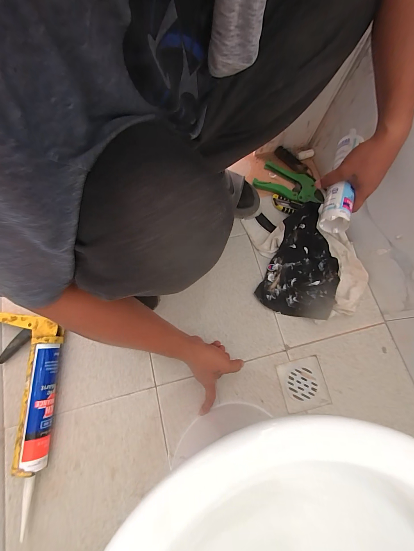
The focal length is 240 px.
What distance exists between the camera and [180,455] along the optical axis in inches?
18.65

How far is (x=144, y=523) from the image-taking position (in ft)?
0.47

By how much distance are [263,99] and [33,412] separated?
673 mm

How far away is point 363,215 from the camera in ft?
1.87

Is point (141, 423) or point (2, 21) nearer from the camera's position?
point (2, 21)

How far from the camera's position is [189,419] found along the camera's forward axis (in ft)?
1.62

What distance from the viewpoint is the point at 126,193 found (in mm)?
183

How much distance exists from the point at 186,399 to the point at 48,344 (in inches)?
11.90

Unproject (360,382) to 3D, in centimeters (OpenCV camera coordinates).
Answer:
(33.7, 23.4, 52.9)

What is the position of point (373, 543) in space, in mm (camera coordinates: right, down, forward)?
(156, 252, 226)

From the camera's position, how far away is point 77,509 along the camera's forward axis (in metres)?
0.44

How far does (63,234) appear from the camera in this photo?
0.21 meters

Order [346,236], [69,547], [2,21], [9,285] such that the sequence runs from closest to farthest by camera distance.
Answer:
[2,21] → [9,285] → [69,547] → [346,236]

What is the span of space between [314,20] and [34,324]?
67.3cm

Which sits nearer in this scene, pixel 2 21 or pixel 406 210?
pixel 2 21

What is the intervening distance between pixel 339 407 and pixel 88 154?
61.9 cm

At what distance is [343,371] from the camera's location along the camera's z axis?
1.766ft

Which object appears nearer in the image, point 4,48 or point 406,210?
point 4,48

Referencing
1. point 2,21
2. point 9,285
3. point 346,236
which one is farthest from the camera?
point 346,236

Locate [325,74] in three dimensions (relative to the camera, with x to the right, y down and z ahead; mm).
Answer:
(184, -312, 374)

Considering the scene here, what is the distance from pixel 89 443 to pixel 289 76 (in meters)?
0.71

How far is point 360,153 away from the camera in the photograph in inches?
15.25

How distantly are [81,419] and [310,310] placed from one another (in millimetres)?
536
